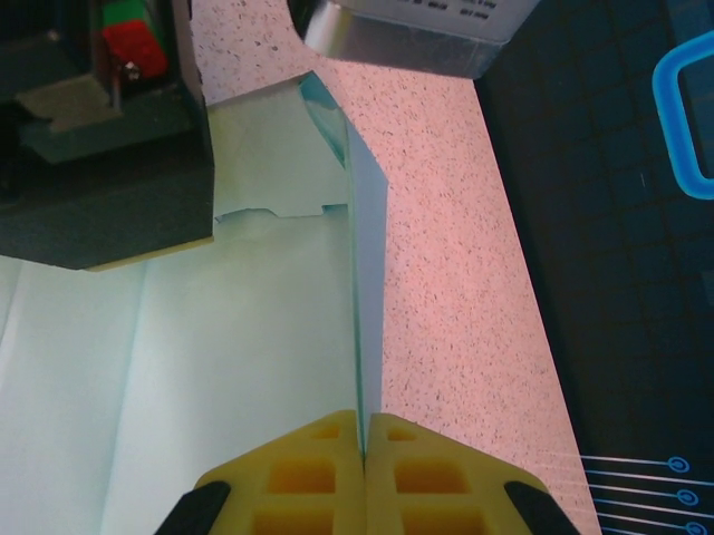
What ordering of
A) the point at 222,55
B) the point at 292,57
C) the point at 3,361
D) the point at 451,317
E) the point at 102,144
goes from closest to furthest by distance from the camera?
the point at 102,144, the point at 3,361, the point at 222,55, the point at 292,57, the point at 451,317

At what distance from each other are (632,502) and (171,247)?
0.574 m

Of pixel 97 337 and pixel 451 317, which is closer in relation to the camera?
pixel 97 337

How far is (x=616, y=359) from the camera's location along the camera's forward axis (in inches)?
17.95

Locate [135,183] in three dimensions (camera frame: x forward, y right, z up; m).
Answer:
(0.082, -0.042, 0.017)

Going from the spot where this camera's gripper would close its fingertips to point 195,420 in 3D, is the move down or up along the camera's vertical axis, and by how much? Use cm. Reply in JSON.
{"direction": "down", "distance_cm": 2.3}

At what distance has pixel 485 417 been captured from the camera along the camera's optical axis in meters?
0.346

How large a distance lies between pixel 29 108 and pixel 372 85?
0.290 m

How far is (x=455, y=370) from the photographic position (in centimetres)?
32.6

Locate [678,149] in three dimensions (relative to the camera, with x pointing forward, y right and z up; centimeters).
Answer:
(37.8, 28.0, 10.7)

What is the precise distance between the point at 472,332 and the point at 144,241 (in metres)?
0.291

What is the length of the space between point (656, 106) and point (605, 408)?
311 millimetres

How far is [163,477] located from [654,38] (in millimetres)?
475

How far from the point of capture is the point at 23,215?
8.2 centimetres

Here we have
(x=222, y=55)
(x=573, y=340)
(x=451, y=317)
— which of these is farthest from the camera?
(x=573, y=340)

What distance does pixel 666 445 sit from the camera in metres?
0.446

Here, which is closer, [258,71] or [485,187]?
[258,71]

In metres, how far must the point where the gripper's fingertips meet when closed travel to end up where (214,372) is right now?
0.101

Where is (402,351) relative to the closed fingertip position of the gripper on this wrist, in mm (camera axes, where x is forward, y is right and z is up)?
(190, 27, -17)

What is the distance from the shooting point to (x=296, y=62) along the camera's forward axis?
0.847 feet

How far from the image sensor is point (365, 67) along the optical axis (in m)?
0.311

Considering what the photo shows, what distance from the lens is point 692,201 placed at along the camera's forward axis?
1.254ft

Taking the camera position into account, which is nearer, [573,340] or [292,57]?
[292,57]

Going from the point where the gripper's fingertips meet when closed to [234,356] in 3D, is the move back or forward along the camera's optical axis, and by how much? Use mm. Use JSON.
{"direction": "forward", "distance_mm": 87}

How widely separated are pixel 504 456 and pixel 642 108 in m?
0.328

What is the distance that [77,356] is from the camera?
0.491 feet

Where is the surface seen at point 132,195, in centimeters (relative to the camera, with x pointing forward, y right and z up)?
(8.6, -4.5, 1.5)
